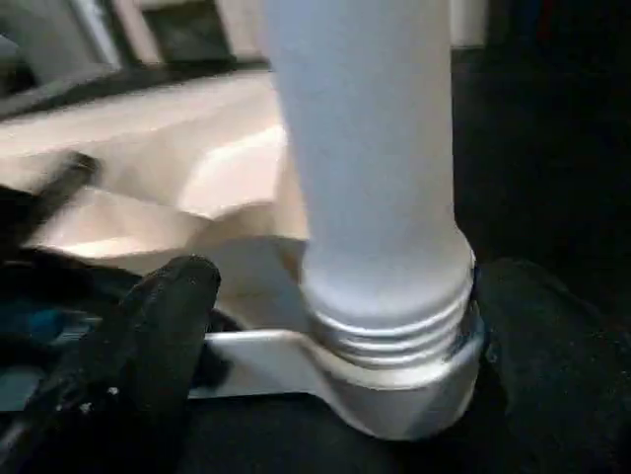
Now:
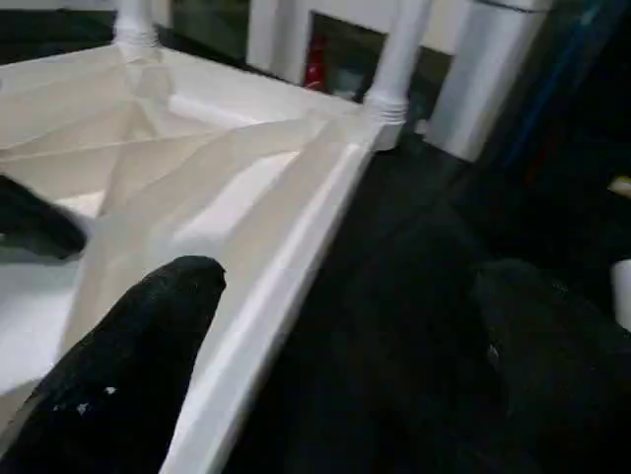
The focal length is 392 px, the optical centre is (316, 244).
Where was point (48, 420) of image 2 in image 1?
on the gripper
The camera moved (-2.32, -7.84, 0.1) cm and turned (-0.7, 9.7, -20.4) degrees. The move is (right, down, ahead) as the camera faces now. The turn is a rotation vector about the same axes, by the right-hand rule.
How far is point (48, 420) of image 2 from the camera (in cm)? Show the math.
Match in image 1: it moves with the camera, so can't triangulate
Depth ≈ 5.8 cm
